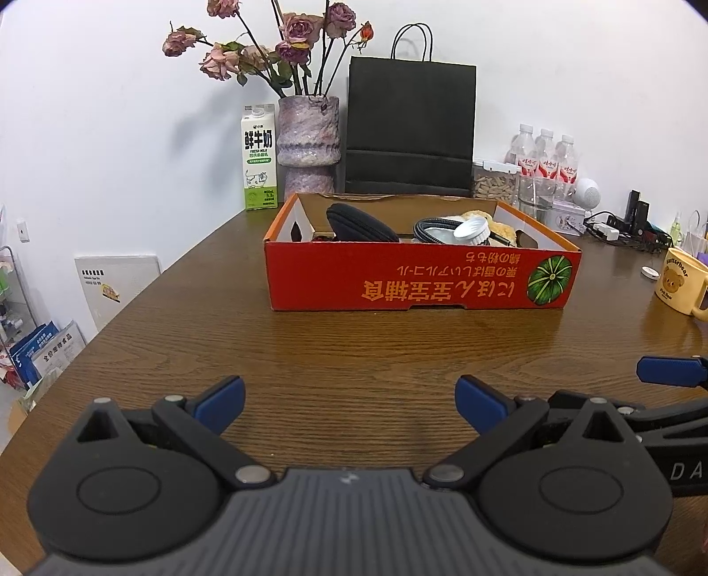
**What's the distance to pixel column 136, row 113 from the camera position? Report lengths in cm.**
About 67.0 centimetres.

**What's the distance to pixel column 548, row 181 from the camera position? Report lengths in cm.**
About 64.0 centimetres.

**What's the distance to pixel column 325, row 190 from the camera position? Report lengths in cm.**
About 66.4 centimetres.

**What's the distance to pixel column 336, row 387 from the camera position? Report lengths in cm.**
About 22.7 centimetres.

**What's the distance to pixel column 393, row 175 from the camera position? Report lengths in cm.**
About 62.4 centimetres.

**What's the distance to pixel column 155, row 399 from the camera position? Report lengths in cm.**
About 20.3 centimetres.

